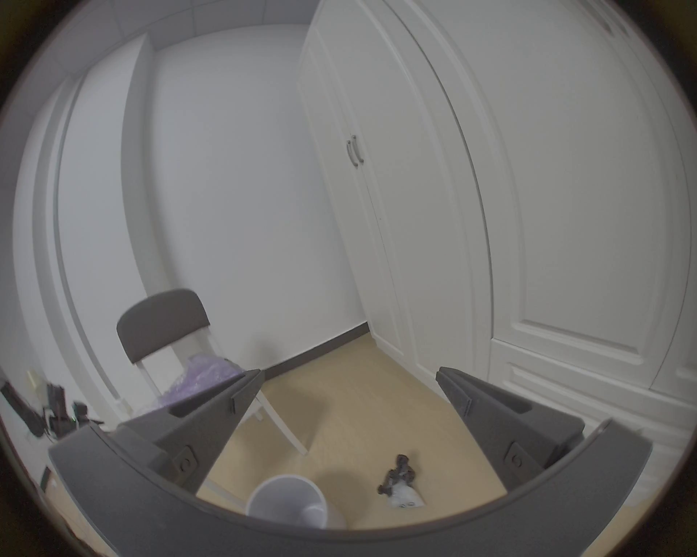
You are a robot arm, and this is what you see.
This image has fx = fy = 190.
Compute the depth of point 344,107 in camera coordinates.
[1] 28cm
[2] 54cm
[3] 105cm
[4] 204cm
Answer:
[2]
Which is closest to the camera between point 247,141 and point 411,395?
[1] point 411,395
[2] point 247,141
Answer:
[1]
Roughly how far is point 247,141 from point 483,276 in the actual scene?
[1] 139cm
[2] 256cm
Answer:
[1]
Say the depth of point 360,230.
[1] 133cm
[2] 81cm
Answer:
[2]
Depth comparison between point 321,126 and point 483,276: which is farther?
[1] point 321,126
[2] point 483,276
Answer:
[1]
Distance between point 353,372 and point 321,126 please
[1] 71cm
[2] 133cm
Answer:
[2]
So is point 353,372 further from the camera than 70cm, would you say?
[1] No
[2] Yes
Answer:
[2]
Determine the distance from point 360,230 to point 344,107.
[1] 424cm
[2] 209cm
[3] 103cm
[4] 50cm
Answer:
[4]
